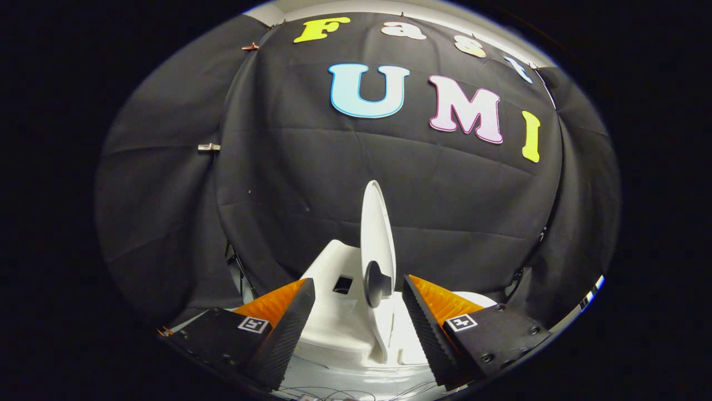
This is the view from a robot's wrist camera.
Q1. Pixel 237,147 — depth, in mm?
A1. 679 millimetres

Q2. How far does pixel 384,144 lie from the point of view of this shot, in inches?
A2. 26.3 inches

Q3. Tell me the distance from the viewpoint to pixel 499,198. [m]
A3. 0.688 metres

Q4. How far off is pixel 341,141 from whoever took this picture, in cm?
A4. 67.0 centimetres

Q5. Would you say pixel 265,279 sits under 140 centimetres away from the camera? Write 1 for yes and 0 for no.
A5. 1

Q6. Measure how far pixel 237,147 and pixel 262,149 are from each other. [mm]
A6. 157 millimetres

